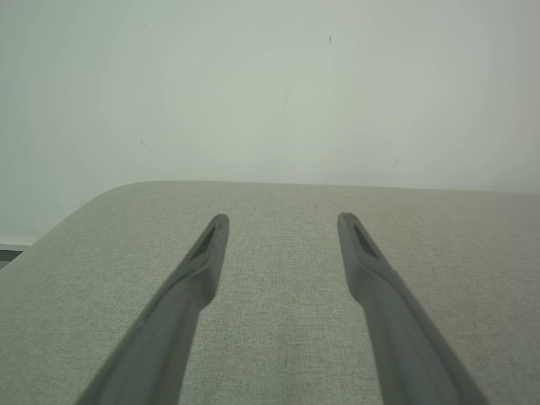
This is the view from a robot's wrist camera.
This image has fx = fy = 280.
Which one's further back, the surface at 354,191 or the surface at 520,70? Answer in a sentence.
I'd go with the surface at 520,70.

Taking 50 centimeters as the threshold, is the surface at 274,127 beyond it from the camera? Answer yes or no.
yes

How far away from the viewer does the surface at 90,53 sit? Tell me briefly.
56.4 centimeters.

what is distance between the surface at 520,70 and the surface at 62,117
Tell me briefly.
roughly 100.9 centimeters

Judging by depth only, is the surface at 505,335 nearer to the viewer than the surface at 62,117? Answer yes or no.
yes

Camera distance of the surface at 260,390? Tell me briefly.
18.2 centimeters, roughly.

